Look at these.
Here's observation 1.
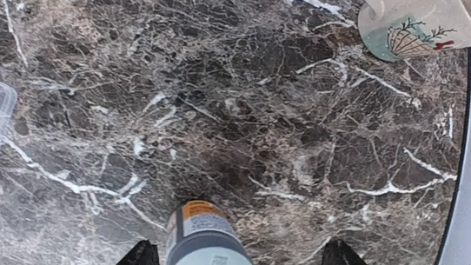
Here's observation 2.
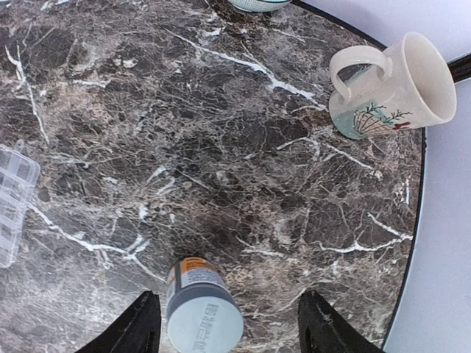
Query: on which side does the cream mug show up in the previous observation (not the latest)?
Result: right
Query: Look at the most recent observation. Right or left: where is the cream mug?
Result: right
